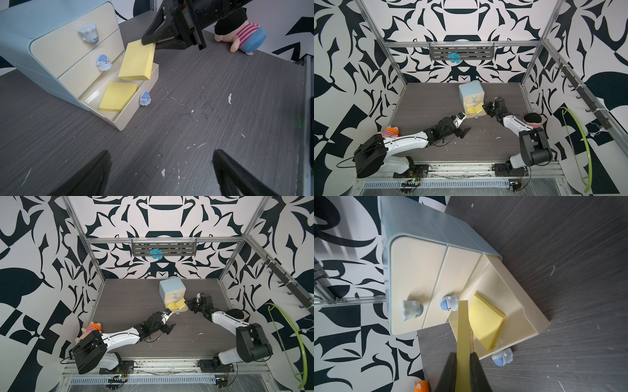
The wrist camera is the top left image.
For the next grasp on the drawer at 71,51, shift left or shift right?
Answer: Left
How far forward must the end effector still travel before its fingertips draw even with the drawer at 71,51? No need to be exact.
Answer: 5 inches
